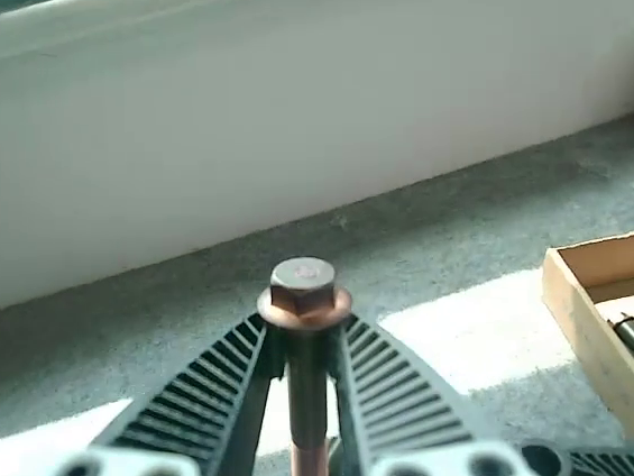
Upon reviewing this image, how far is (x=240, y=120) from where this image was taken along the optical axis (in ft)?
1.581

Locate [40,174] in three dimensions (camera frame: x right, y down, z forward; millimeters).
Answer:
(-251, -58, 456)

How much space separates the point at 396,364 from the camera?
10.0 cm

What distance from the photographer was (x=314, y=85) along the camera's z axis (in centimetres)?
48.5

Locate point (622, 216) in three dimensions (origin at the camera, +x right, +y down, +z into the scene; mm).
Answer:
(271, -19, 456)

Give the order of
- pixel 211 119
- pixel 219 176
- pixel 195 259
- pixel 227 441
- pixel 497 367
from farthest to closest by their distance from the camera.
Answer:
pixel 195 259, pixel 219 176, pixel 211 119, pixel 497 367, pixel 227 441

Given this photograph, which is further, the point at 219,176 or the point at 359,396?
the point at 219,176

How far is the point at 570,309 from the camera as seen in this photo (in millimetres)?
355

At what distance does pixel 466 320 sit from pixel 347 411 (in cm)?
33.0

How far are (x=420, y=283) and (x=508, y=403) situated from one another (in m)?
0.130

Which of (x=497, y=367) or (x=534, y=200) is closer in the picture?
(x=497, y=367)

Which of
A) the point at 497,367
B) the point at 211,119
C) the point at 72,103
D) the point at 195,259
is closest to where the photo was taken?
the point at 497,367

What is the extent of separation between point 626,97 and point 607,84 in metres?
0.035

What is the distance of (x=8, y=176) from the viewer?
17.63 inches

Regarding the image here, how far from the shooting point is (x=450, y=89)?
1.742 feet

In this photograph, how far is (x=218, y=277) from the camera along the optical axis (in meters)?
0.512

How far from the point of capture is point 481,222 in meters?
0.491

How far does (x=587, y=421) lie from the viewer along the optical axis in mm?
322

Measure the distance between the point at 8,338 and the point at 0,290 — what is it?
0.049 m

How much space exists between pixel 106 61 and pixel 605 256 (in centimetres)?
43.3

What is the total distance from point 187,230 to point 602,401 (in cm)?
39.2

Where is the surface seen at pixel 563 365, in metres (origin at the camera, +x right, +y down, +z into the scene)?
(0.171, 0.088, 0.356)

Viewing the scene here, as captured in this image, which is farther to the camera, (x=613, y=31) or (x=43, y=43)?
(x=613, y=31)
